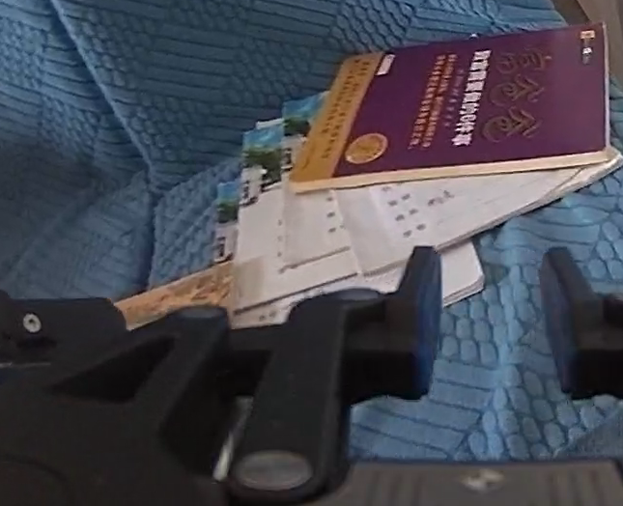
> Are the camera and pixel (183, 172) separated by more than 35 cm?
yes
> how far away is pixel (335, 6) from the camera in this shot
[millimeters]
497 mm
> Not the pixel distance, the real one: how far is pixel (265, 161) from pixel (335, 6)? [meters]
0.131 m
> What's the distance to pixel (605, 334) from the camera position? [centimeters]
9.3 cm
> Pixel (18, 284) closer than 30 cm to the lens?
no
